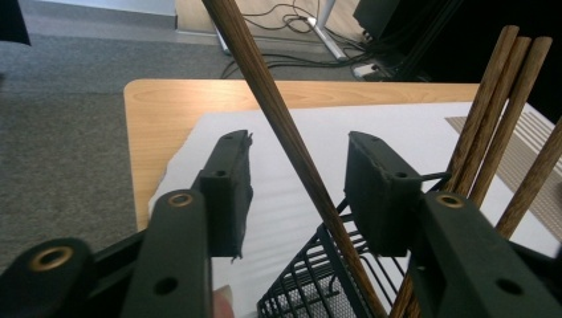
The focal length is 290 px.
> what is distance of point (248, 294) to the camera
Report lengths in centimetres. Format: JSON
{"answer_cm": 21.4}
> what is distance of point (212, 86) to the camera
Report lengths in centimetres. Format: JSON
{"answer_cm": 38.1}
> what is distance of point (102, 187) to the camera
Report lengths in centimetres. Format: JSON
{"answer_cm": 89.9}
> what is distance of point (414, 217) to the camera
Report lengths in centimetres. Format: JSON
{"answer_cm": 8.0}
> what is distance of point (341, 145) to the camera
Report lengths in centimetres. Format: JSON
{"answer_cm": 35.6}
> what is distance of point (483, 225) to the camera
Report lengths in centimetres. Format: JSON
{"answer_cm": 6.4}
